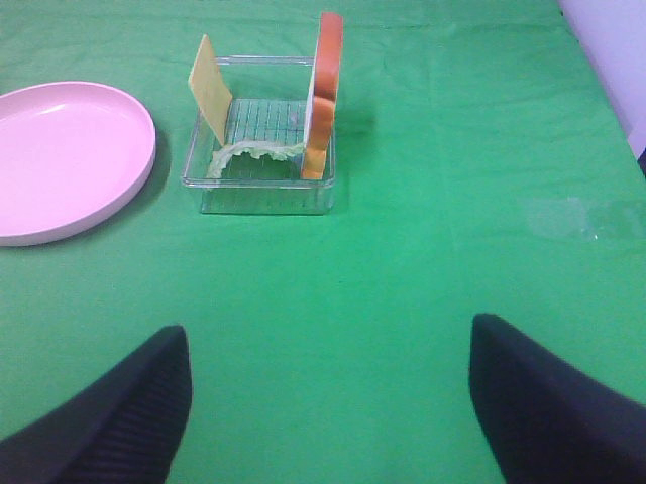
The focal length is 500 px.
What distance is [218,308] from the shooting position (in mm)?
397

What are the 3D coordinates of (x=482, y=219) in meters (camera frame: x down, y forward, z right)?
(-0.004, 0.461, 0.146)

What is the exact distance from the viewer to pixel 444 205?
472 mm

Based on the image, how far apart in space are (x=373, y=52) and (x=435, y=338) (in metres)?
0.40

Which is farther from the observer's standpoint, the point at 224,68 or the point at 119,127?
the point at 224,68

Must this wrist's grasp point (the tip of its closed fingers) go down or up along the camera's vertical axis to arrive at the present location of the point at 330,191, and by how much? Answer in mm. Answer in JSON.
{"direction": "up", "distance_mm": 60}

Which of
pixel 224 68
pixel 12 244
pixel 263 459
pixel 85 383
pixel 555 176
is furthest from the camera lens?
pixel 224 68

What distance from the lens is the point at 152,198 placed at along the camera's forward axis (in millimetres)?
471

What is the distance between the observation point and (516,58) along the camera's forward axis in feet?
2.07

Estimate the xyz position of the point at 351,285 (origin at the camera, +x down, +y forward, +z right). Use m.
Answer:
(0.051, 0.412, 0.023)

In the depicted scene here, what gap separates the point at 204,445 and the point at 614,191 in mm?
426

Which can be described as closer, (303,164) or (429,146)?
(303,164)

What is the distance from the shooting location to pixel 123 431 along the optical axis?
83 millimetres

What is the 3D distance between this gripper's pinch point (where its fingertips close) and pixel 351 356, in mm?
262

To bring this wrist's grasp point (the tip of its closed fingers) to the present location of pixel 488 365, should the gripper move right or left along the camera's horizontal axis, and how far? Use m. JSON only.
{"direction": "right", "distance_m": 0.035}

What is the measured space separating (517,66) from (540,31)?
0.09 m

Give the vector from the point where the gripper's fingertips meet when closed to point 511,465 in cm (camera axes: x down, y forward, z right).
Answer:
(1.7, -2.0, 3.7)

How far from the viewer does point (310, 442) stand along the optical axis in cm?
33.4

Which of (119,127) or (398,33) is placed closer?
(119,127)

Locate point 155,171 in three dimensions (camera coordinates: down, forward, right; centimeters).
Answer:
(-5.0, 49.3, -16.3)

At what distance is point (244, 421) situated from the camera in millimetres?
342

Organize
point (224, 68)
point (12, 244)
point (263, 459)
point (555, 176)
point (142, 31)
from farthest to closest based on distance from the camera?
1. point (142, 31)
2. point (224, 68)
3. point (555, 176)
4. point (12, 244)
5. point (263, 459)

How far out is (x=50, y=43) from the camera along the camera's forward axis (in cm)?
63.5

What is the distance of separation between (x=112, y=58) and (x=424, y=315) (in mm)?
484

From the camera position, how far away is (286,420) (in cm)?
34.2

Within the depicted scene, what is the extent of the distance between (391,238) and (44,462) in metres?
0.39

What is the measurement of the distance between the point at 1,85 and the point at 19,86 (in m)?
0.02
